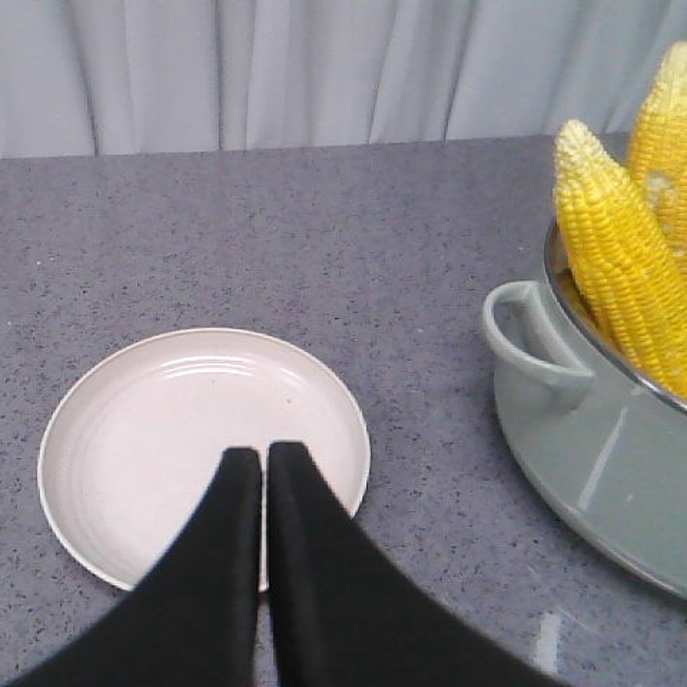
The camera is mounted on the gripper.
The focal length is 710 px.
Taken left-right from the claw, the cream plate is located 7.3cm to the left.
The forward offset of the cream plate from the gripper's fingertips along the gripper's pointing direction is 30.0cm.
